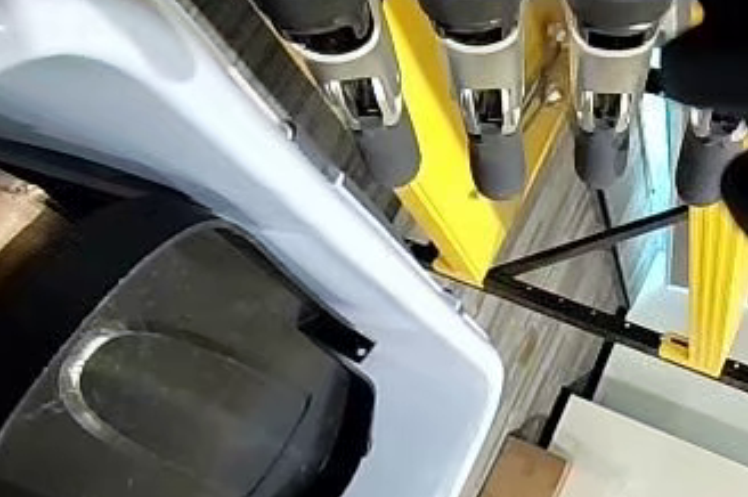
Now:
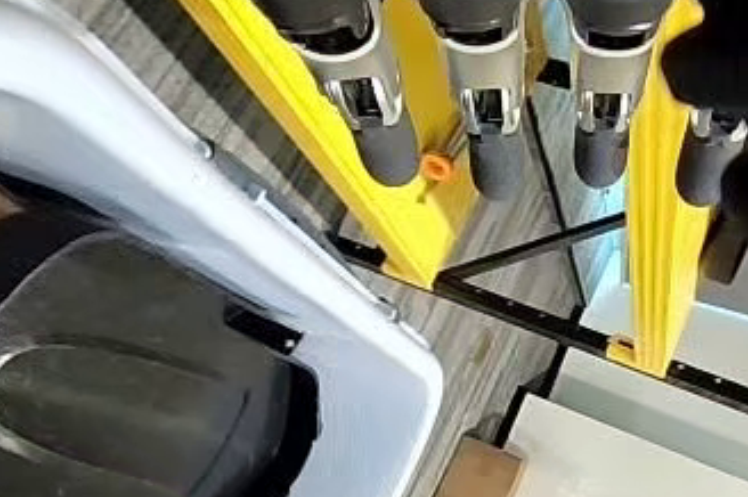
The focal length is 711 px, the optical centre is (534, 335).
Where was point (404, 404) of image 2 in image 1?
[465, 399]
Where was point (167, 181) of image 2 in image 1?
[255, 162]
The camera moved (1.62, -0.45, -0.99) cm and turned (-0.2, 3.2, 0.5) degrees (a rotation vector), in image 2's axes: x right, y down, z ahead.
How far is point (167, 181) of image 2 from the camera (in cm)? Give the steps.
Same point in image 1: (255, 162)
Lens distortion: small
Without the rotation = (255, 162) rotated by (0.2, -3.2, -0.5) degrees = (206, 158)
Parallax in x = 206 - 167 = 39 px
Pixels from centre = 206 - 534 = -328 px
Depth = (focal length * move right - pixels from centre * move ahead) / parallax = (711 * 1.62 - (-328) * (-0.99)) / 39 = (1151.82 - 324.72) / 39 = 827.1 / 39 = 21.2 cm
